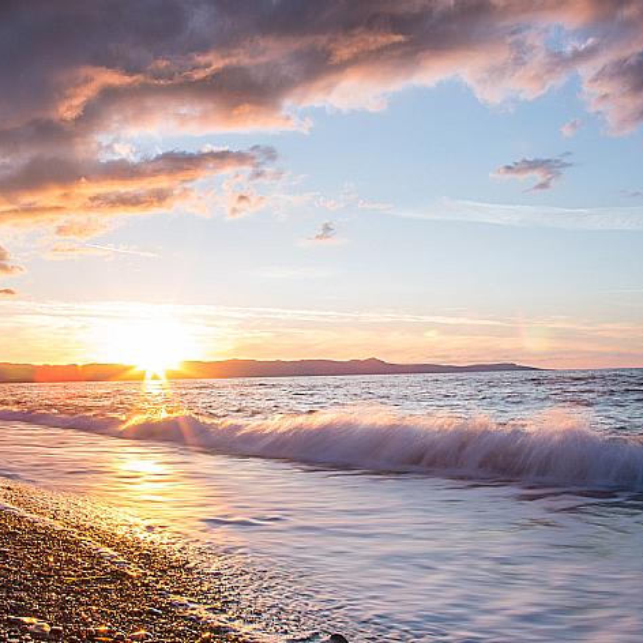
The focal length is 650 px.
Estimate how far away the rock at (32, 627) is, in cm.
325.0
